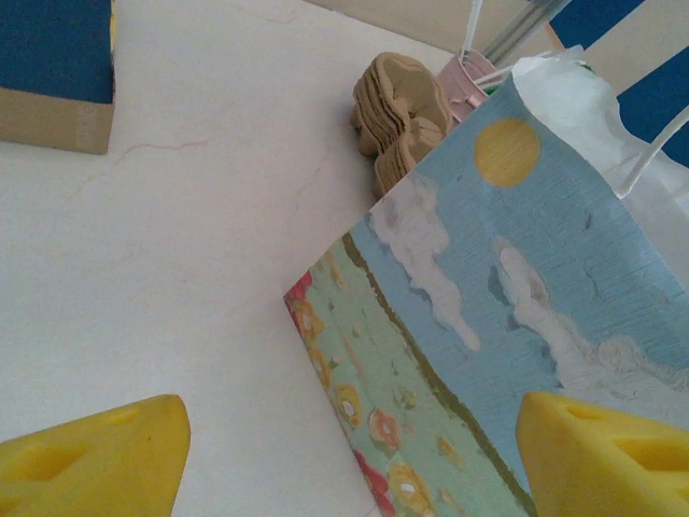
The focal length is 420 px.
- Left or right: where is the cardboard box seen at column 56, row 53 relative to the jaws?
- left
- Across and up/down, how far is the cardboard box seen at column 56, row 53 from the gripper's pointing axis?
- left by 8.6 inches, up by 2.9 inches
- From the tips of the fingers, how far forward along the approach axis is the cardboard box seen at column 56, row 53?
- 10.9 inches
